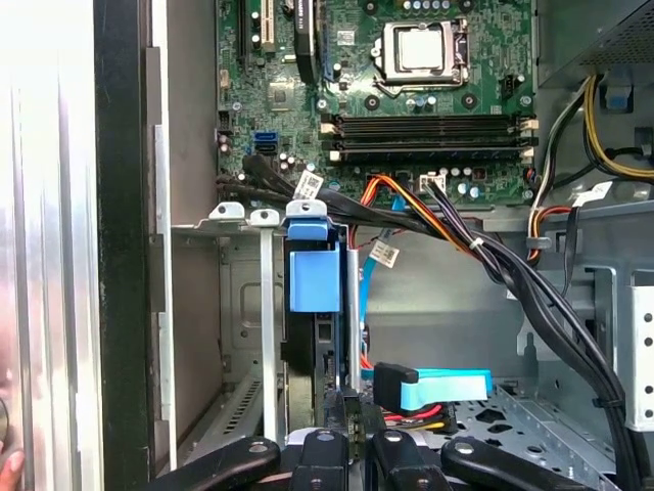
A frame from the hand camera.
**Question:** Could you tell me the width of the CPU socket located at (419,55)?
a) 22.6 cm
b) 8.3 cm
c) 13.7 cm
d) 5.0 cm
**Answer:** d

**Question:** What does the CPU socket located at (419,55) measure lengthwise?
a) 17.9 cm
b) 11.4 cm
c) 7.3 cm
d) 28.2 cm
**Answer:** c

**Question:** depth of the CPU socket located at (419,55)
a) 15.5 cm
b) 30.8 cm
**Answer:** b

